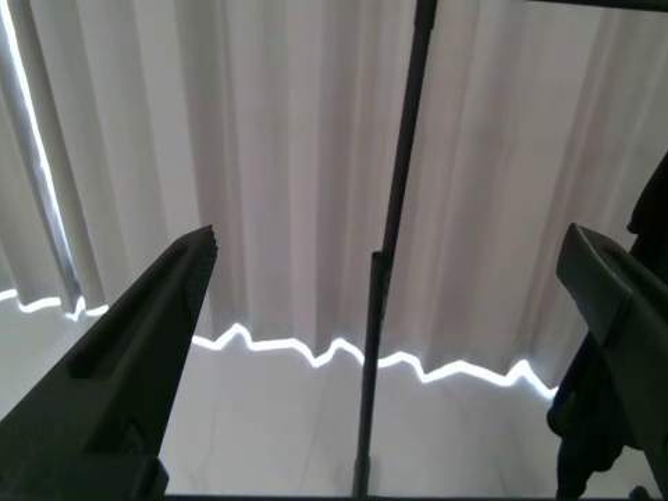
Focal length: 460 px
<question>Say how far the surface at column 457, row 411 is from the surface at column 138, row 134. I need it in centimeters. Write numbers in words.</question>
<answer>one hundred eighteen centimetres</answer>
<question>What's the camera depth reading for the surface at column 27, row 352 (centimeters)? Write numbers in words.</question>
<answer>one hundred forty centimetres</answer>
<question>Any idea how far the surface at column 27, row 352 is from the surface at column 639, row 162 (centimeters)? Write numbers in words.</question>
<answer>one hundred seventy-seven centimetres</answer>
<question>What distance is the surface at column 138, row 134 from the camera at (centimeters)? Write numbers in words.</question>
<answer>one hundred eighteen centimetres</answer>
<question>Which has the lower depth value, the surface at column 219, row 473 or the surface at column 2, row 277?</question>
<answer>the surface at column 219, row 473</answer>
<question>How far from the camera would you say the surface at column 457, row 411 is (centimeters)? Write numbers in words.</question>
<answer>one hundred thirty-one centimetres</answer>
